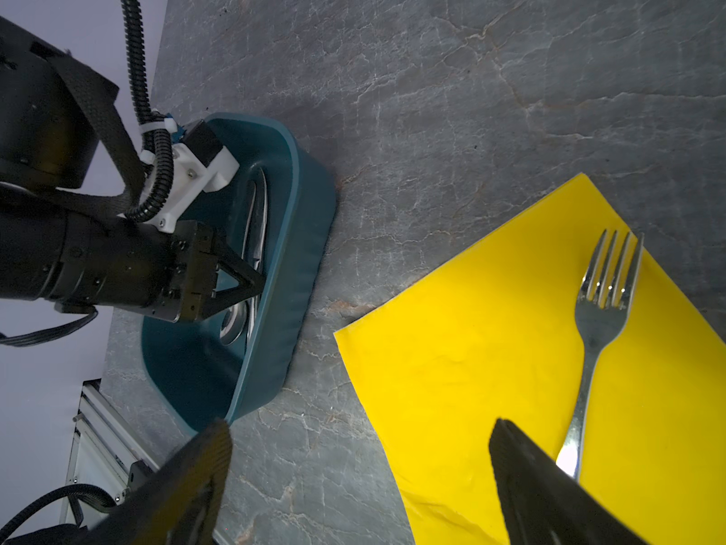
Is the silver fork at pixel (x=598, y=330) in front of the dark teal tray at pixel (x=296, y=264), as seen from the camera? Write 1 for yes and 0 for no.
1
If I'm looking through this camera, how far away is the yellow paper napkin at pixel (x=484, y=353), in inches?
7.9 inches
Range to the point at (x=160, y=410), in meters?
0.404 meters
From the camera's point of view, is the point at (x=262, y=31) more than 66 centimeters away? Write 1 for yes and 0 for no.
0
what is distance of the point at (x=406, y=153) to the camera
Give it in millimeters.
240 millimeters
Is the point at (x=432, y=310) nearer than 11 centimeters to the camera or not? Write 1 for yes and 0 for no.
0
